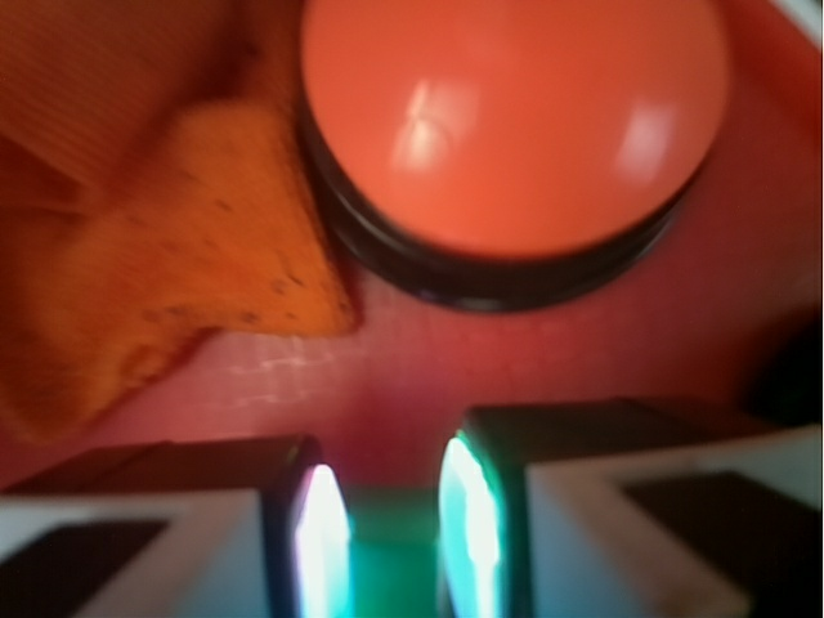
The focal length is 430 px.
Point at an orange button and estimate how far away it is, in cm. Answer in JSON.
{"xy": [516, 117], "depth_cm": 6.3}
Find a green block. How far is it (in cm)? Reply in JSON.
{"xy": [393, 561], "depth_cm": 9.4}
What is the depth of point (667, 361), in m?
0.09
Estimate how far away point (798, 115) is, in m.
0.09
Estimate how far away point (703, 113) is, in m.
0.06
